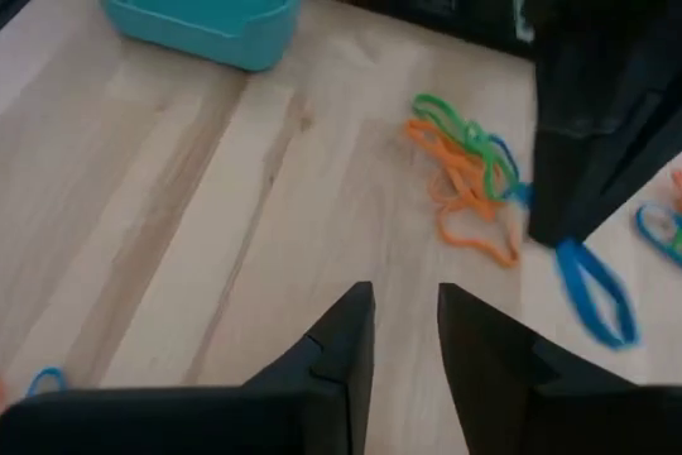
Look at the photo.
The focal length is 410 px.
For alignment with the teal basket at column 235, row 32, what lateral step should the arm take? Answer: Left by 0.104 m.
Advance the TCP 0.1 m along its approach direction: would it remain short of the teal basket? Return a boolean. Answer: True
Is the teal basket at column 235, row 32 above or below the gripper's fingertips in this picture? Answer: Above.
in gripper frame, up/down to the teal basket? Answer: Up by 0.085 m.
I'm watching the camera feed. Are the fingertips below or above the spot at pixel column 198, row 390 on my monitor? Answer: Above.
